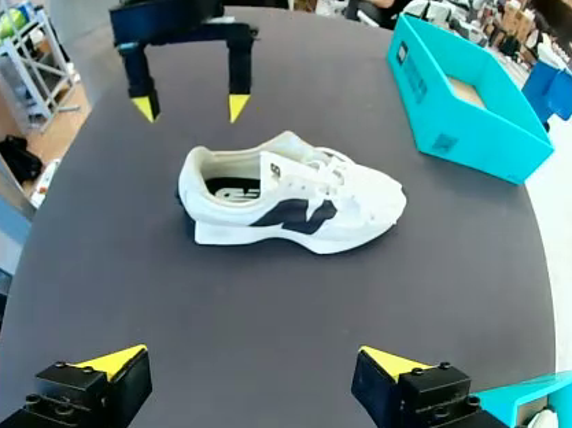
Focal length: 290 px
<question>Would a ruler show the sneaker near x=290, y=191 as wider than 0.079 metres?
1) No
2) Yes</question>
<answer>2)</answer>
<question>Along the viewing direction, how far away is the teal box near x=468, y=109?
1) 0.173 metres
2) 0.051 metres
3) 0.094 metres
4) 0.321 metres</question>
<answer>4)</answer>
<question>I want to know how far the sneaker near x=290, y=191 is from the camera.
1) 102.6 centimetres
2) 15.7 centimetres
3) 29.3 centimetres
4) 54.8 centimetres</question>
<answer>3)</answer>
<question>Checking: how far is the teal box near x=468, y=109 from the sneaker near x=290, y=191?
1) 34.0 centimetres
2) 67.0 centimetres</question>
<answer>1)</answer>
